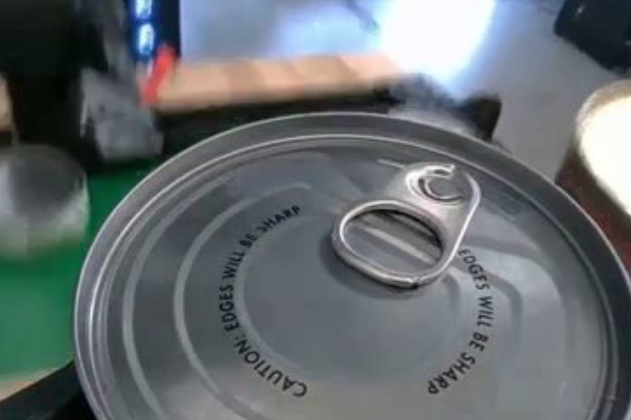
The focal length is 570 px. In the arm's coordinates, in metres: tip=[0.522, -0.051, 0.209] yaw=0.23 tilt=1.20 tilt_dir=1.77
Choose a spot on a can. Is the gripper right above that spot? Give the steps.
Can: at (359, 338)
Going straight down, the gripper lands at: (357, 374)
Gap right in the image ≈ -0.004 m
Gap up in the image ≈ -0.013 m (as if seen from straight overhead; perspective puts the point's pixel above the landing spot)
Image right, in the arm's axes = (cos(yaw), sin(yaw)) = (cos(0.23), sin(0.23)) = (0.974, 0.228)
Image up, in the arm's axes = (-sin(yaw), cos(yaw)) = (-0.228, 0.974)
Move = gap right × image right + gap up × image up = -0.004 × (0.974, 0.228) + (-0.013) × (-0.228, 0.974) = (-0.001, -0.014) m
New position = tip + move = (0.522, -0.051) + (-0.001, -0.014) = (0.521, -0.065) m
Length of the move = √((-0.001)² + (-0.014)²) = 0.014 m
Lined up (within 0.02 m)? 0.014 < 0.02, so yes
